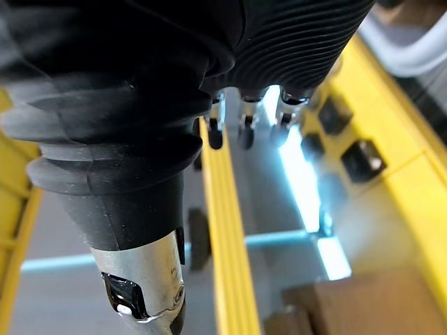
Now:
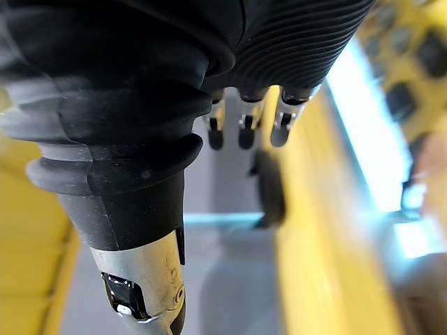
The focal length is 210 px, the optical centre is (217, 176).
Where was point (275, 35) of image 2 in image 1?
on the gripper
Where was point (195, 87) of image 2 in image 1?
on the gripper
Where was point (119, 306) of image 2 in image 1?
on the gripper
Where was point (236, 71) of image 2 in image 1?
on the gripper
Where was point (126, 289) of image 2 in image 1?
on the gripper
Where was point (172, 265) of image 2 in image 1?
on the gripper
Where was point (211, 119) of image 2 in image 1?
on the gripper
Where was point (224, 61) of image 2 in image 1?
on the gripper
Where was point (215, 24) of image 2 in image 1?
on the gripper
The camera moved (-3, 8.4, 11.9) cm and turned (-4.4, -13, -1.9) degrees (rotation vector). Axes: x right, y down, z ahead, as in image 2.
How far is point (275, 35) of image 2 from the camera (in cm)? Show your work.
Same point in image 1: it moves with the camera, so can't triangulate
Depth by eye ≈ 6.7 cm
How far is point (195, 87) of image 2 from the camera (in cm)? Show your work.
Same point in image 1: it moves with the camera, so can't triangulate
Depth by eye ≈ 6.2 cm
